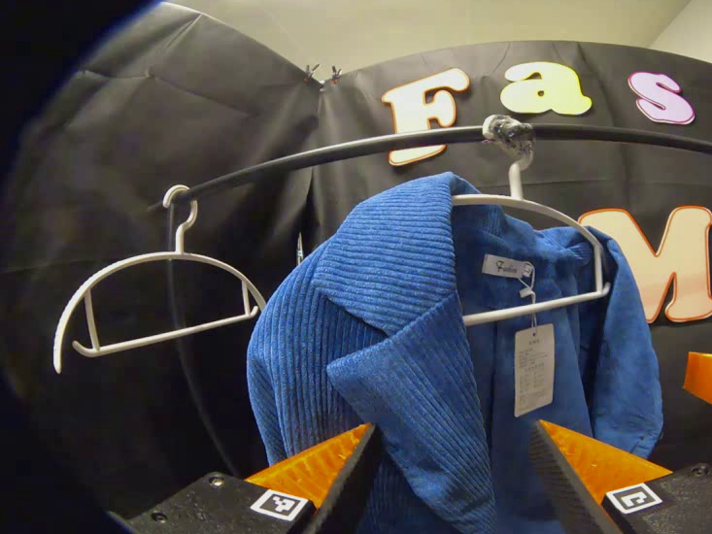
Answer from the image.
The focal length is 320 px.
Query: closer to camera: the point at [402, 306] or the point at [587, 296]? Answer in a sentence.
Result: Measured from the camera, the closer of the point at [402, 306] and the point at [587, 296] is the point at [402, 306].
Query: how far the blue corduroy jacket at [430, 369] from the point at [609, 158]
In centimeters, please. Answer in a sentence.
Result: The blue corduroy jacket at [430, 369] and the point at [609, 158] sit about 67.2 cm from each other.
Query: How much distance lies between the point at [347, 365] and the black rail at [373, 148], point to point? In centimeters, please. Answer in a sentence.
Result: As the crow flies, the point at [347, 365] to the black rail at [373, 148] is 19.0 cm.
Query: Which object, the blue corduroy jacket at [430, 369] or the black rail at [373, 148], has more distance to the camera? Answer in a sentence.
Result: Between the blue corduroy jacket at [430, 369] and the black rail at [373, 148], the greater distance from the camera belongs to the black rail.
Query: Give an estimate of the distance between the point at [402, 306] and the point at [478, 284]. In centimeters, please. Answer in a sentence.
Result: The distance separating the point at [402, 306] and the point at [478, 284] is roughly 7.9 cm.
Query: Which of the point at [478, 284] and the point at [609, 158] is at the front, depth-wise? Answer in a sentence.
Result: Comparing the point at [478, 284] with the point at [609, 158], the nearer to the camera is the point at [478, 284].
